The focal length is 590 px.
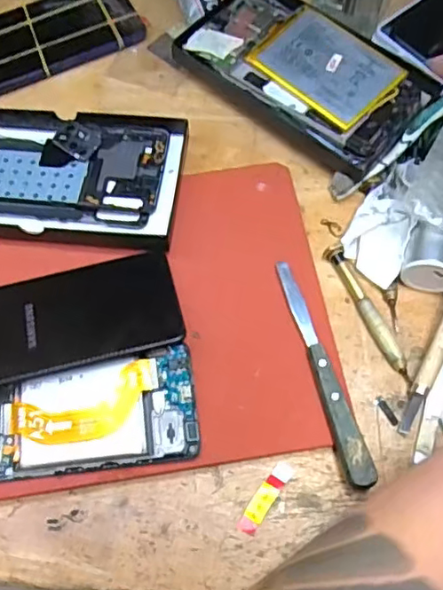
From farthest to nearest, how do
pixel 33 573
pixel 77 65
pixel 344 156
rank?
pixel 77 65
pixel 344 156
pixel 33 573

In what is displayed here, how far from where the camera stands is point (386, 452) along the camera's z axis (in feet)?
1.108

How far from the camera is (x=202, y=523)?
1.048ft

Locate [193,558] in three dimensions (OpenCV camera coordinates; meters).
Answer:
(-0.015, 0.144, 0.311)

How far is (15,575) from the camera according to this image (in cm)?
30.7

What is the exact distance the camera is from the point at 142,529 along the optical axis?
0.317 meters

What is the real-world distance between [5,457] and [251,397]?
0.146 m

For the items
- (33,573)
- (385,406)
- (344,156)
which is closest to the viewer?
(33,573)

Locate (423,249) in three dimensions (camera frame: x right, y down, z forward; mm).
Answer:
(124, -27, 373)

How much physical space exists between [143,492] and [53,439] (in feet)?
0.194

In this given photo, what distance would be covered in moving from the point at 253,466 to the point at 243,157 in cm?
22.1

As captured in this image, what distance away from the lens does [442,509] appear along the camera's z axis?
0.249 metres

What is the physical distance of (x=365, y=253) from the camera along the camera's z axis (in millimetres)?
390

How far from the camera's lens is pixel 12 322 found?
35.5 centimetres

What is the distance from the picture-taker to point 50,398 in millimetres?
335

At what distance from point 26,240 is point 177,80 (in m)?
0.179

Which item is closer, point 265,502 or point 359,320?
point 265,502

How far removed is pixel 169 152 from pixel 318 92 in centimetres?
11.0

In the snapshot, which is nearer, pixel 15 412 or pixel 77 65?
pixel 15 412

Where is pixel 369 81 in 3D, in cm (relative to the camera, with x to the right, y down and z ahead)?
(10.0, -14.5, 41.7)

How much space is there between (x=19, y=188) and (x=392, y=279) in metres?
0.257

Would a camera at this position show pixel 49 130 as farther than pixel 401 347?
Yes

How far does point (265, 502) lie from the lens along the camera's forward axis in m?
0.323
